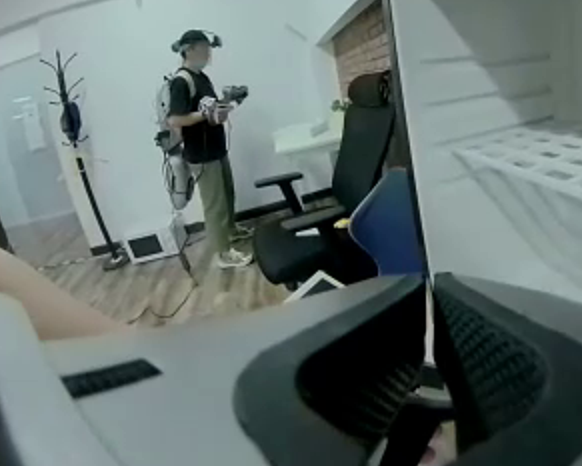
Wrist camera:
Measured in 3D, the distance from the spot at pixel (279, 105) to the spot at pixel (369, 65) is 1.17 m.
From where the picture was taken, the spot at pixel (343, 223) is about 1.17 m away.
Looking through the camera, the spot at pixel (405, 105) is about 0.24 m away.
Weighing the spot at pixel (369, 65) against the spot at pixel (259, 91) for camera distance, the nearer is the spot at pixel (369, 65).
The spot at pixel (279, 105) sits 2.49 m from the camera.
The real-world distance between the spot at pixel (259, 91) and the spot at pixel (537, 335) is approximately 2.67 m.
The range from the camera to the spot at pixel (537, 335) is 0.06 m.
Along the camera's viewing axis, the spot at pixel (281, 17) is 2.16 m out.
